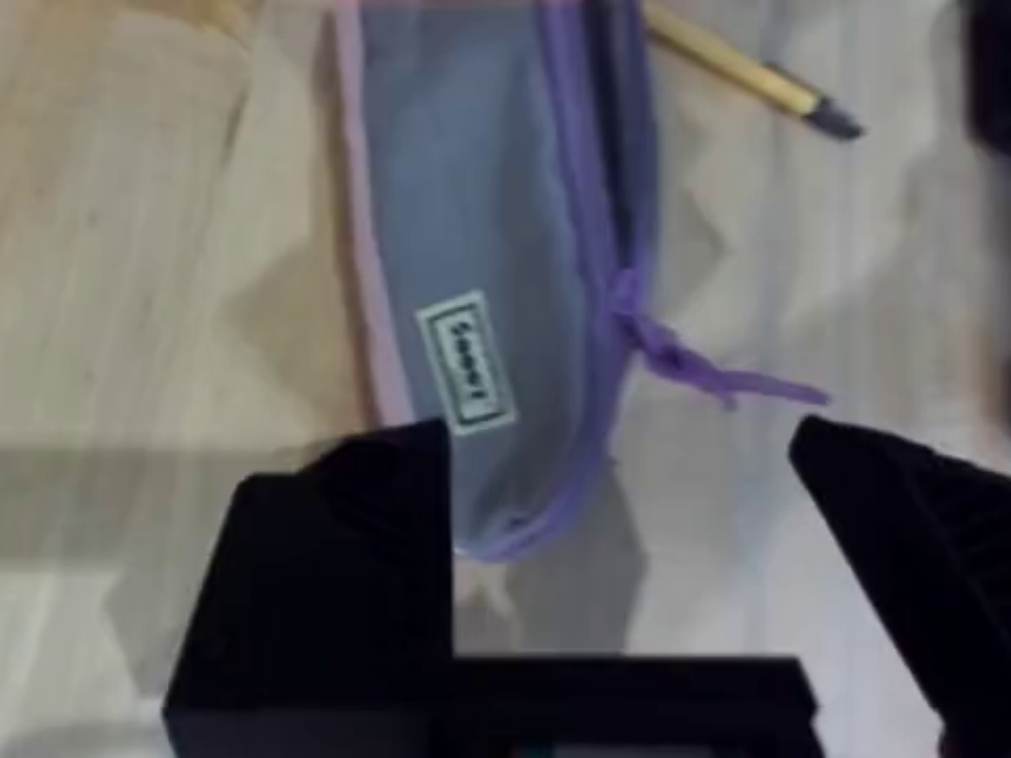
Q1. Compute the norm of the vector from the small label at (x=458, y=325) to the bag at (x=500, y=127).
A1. The vector from the small label at (x=458, y=325) to the bag at (x=500, y=127) has a length of 5.4 cm.

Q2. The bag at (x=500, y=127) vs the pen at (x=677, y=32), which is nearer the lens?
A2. Weighing the bag at (x=500, y=127) against the pen at (x=677, y=32) for camera distance, the nearer is the bag.

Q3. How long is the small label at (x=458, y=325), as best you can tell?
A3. End to end, the small label at (x=458, y=325) spans about 3.8 cm.

